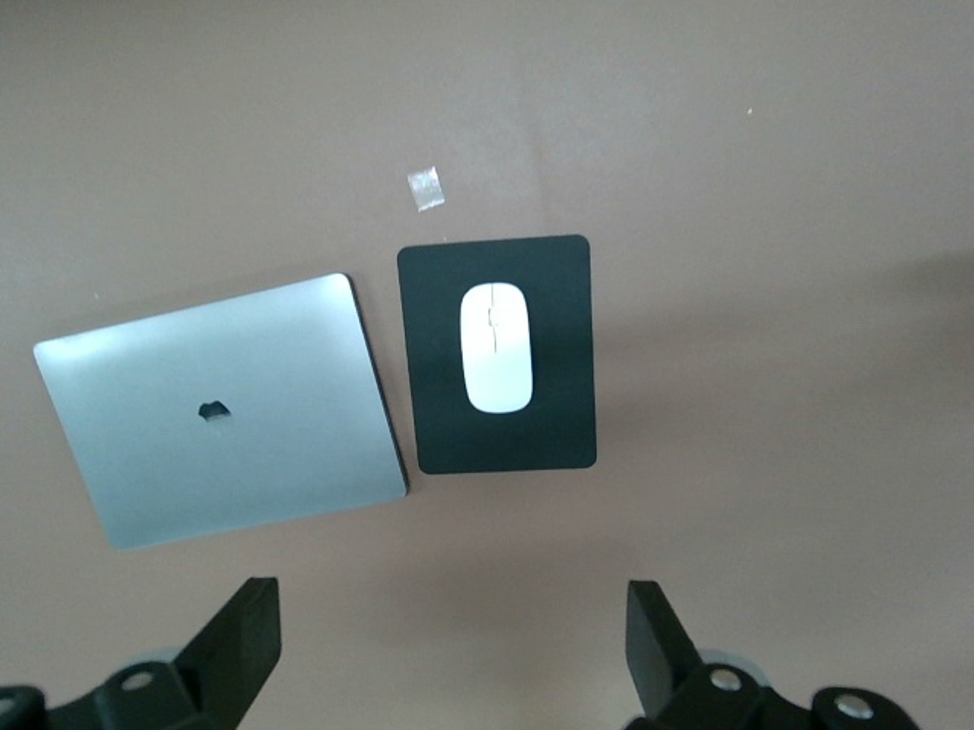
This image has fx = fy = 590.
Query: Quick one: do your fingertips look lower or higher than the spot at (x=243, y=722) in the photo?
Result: Higher
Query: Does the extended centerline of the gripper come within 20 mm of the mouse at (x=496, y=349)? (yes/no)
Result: No
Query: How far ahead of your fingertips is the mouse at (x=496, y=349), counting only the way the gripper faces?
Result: 36 cm
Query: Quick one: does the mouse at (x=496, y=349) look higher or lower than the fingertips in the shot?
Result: Higher
